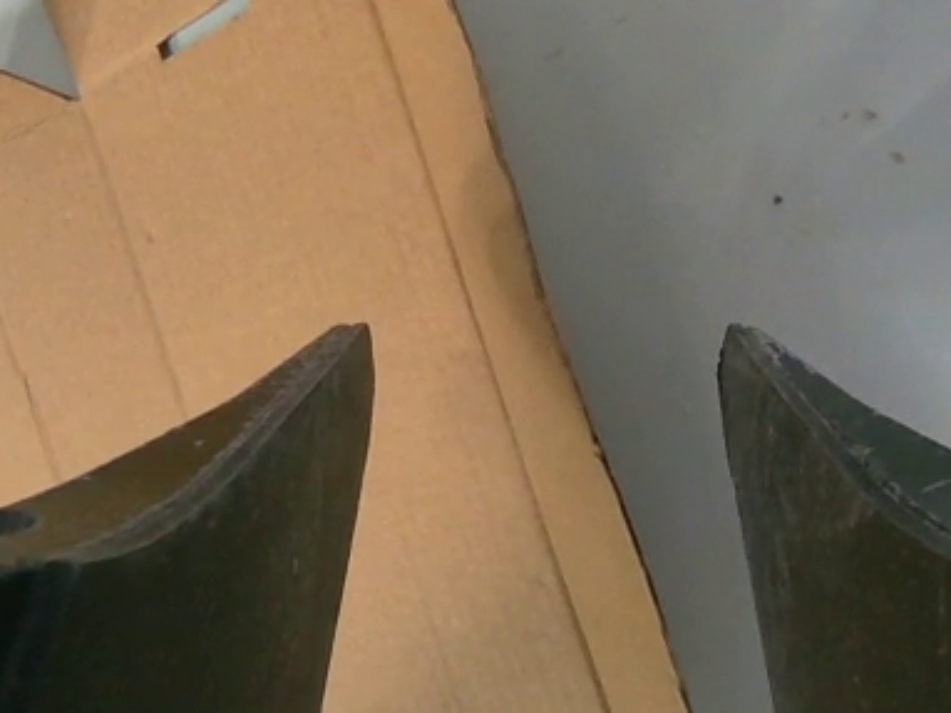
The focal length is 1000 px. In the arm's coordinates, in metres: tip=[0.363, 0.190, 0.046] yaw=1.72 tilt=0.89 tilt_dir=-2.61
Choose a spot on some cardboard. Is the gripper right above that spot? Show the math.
Cardboard: pixel (31, 277)
Where the gripper would land: (643, 297)
Error right in the image ~ -0.160 m
Error up in the image ~ -0.004 m
Image right, in the arm's axes = (cos(yaw), sin(yaw)) = (cos(1.72), sin(1.72)) = (-0.149, 0.989)
Image up, in the arm's axes = (-sin(yaw), cos(yaw)) = (-0.989, -0.149)
Move = error right * image right + error up * image up = -0.160 * (-0.149, 0.989) + (-0.004) * (-0.989, -0.149) = (0.028, -0.158) m
Goal = tip + move = (0.363, 0.190) + (0.028, -0.158) = (0.391, 0.032) m
Distance to move = sqrt(0.028**2 + (-0.158)**2) = 0.160 m
Lined up (within 0.02 m)? 0.160 >= 0.02, so no
